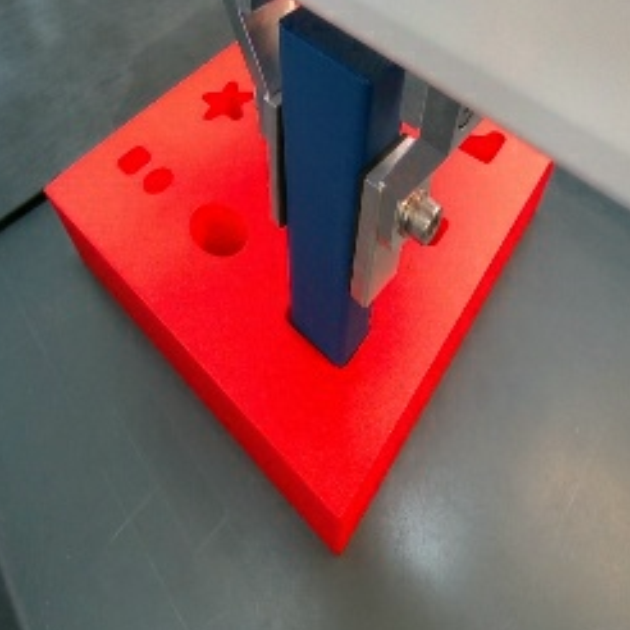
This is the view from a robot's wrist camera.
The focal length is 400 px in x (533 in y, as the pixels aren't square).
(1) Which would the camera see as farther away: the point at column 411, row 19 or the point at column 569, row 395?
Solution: In terms of distance to the camera, between the point at column 411, row 19 and the point at column 569, row 395 the larger belongs to the point at column 569, row 395.
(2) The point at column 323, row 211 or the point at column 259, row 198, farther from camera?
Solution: Between the point at column 323, row 211 and the point at column 259, row 198, the one lying at greater depth is the point at column 259, row 198.
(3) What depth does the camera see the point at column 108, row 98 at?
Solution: From where the picture was taken, the point at column 108, row 98 is about 32.6 centimetres away.
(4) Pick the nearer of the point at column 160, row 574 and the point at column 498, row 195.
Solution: Between the point at column 160, row 574 and the point at column 498, row 195, the one that comes first in depth is the point at column 160, row 574.
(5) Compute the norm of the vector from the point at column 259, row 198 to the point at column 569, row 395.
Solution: Taking depth into account, the point at column 259, row 198 and the point at column 569, row 395 are 18.9 centimetres apart.
